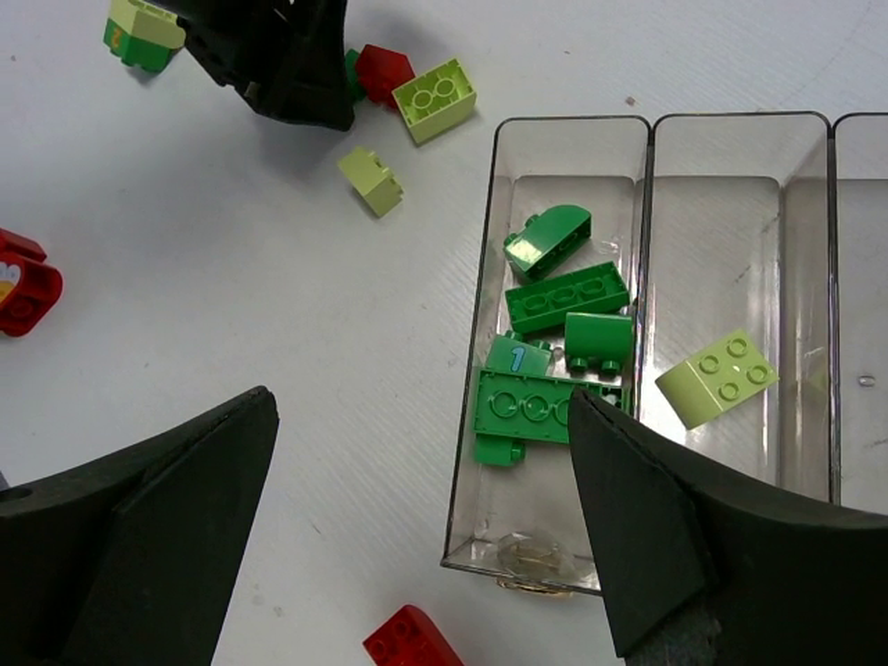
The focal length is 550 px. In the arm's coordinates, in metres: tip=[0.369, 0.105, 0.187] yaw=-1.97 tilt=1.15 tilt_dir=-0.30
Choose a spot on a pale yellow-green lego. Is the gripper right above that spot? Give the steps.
Pale yellow-green lego: at (375, 181)
Going straight down, the gripper lands at: (486, 437)
Offset right in the picture ~ -0.068 m
Offset up in the picture ~ 0.157 m
Picture right, in the arm's axes = (cos(yaw), sin(yaw)) = (cos(-1.97), sin(-1.97)) = (-0.389, -0.921)
Picture up, in the arm's axes = (-sin(yaw), cos(yaw)) = (0.921, -0.389)
Move = offset right * picture right + offset up * picture up = -0.068 * (-0.389, -0.921) + 0.157 * (0.921, -0.389) = (0.171, 0.002) m
Target = tip + move = (0.369, 0.105) + (0.171, 0.002) = (0.540, 0.107) m
Distance to move = sqrt(0.171**2 + 0.002**2) = 0.171 m
Lined up (within 0.02 m)? 0.171 >= 0.02, so no
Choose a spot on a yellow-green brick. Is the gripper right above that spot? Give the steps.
Yellow-green brick: at (723, 375)
Going straight down, the gripper lands at: (486, 437)
Offset right in the picture ~ 0.117 m
Offset up in the picture ~ 0.031 m
Picture right, in the arm's axes = (cos(yaw), sin(yaw)) = (cos(-1.97), sin(-1.97)) = (-0.389, -0.921)
Picture up, in the arm's axes = (-sin(yaw), cos(yaw)) = (0.921, -0.389)
Move = offset right * picture right + offset up * picture up = 0.117 * (-0.389, -0.921) + 0.031 * (0.921, -0.389) = (-0.017, -0.120) m
Target = tip + move = (0.369, 0.105) + (-0.017, -0.120) = (0.352, -0.015) m
Distance to move = sqrt((-0.017)**2 + (-0.120)**2) = 0.121 m
Lined up (within 0.02 m)? 0.121 >= 0.02, so no
